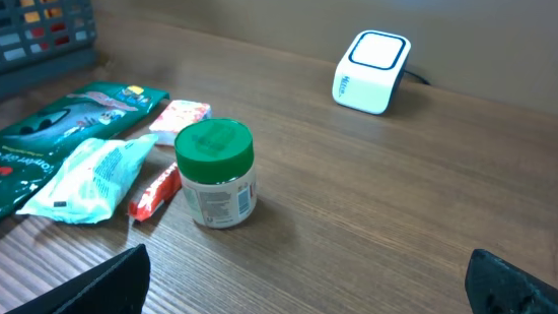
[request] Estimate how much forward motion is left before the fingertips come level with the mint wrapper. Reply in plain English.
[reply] Moving straight along its axis, the tool tip reaches the level of the mint wrapper after 33.2 centimeters.
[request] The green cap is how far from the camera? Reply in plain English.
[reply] The z-distance from the camera to the green cap is 27.4 centimeters.
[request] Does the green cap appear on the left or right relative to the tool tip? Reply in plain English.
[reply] Relative to my fingers, the green cap is on my left.
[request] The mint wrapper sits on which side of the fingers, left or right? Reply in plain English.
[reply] To center on the mint wrapper, the arm must translate left.
